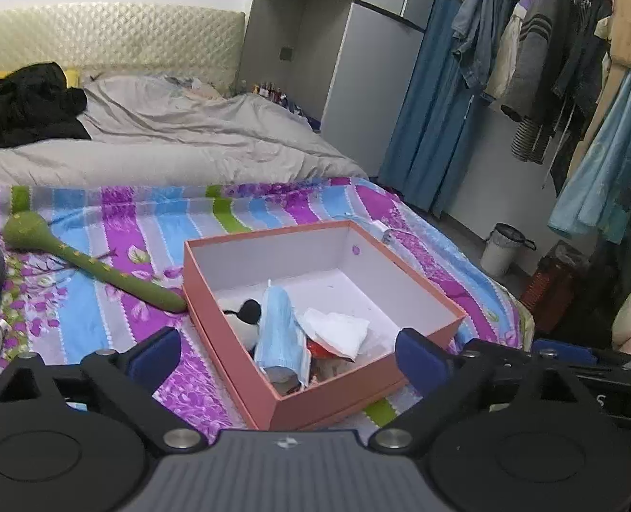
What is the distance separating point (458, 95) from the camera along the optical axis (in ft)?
6.811

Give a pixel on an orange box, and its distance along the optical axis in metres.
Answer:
(386, 386), 0.473 metres

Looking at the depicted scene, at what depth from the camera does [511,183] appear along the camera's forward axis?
2095 mm

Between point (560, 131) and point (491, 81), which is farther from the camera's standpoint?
point (491, 81)

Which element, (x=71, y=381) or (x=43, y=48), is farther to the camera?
(x=43, y=48)

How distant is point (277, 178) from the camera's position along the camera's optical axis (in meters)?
0.965

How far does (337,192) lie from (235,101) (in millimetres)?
640

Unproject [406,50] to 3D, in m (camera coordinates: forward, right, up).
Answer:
(2.101, 0.643, 1.397)

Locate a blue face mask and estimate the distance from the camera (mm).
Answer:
[281, 331], 477 mm

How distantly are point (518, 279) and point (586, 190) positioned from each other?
118.3 cm

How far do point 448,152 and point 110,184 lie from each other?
7.071 feet

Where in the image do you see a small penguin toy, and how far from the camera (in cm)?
(242, 311), 44.8 cm

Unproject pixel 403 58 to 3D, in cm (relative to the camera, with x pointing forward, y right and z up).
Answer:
(213.5, 62.3, 134.6)

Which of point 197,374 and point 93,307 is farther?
point 93,307

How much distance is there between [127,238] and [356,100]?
189.3 centimetres

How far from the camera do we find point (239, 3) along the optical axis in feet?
5.771

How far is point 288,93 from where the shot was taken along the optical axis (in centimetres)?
224.3

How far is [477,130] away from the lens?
2.188 m

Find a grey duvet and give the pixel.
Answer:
(175,140)

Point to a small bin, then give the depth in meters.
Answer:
(500, 250), 2.027 meters

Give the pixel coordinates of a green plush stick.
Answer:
(98,269)

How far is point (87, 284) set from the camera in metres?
0.524

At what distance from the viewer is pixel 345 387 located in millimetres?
390
